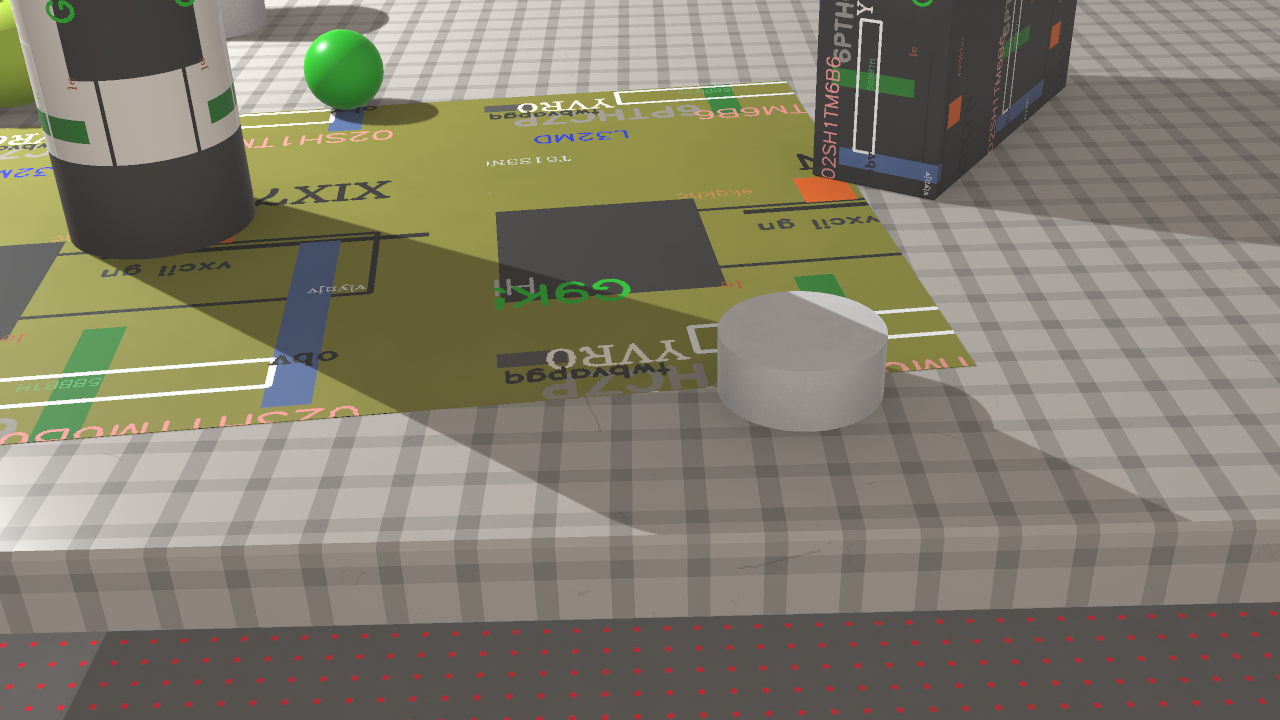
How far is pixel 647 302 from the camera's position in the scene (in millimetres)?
502

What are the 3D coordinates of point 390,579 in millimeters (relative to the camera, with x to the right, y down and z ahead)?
(-70, 62, 383)

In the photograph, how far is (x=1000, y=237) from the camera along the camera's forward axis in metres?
0.544

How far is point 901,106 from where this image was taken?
22.29 inches

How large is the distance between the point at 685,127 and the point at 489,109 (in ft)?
0.342

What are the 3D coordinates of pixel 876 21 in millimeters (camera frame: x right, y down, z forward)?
(97, -138, 556)

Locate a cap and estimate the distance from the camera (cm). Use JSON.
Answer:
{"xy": [801, 360], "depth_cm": 41.7}

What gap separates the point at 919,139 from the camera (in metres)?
0.568

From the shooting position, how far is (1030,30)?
627 millimetres

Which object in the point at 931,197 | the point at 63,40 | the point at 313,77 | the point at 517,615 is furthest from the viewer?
the point at 313,77

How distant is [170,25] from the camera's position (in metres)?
0.511

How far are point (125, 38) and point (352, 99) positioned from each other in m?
0.185

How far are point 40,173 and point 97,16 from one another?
16.0 centimetres

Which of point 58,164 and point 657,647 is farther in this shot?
point 657,647

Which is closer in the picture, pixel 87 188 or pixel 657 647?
pixel 87 188

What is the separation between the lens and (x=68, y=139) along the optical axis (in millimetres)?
524

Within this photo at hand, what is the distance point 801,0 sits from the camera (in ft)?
2.821

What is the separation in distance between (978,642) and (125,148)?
51.76 inches
